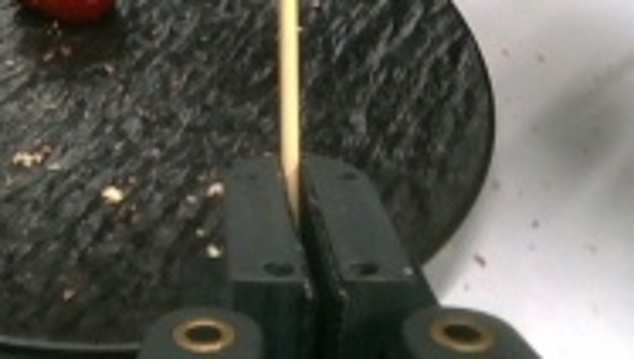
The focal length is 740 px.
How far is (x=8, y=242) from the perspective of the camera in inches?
5.40

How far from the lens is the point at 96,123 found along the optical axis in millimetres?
174

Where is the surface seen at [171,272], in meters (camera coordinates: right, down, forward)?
(-0.029, 0.018, 0.142)

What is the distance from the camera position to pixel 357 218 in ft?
0.291

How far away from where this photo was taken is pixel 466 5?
0.914ft

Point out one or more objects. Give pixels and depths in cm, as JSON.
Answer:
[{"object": "black plate", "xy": [55, 191], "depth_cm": 15.4}]

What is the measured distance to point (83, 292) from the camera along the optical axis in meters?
0.130

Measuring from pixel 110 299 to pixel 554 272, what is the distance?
11.6 cm

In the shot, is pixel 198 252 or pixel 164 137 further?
pixel 164 137

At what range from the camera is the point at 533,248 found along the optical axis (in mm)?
199

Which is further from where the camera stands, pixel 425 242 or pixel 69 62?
pixel 69 62

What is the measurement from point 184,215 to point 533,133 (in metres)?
0.123

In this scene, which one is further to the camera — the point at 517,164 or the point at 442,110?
the point at 517,164

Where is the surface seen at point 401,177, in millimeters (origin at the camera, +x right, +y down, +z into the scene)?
(19, 0, 177)

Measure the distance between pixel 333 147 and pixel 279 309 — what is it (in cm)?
11.1

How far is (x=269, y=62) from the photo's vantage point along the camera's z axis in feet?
0.685

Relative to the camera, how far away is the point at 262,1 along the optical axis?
0.228 m

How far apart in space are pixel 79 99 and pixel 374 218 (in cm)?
11.3
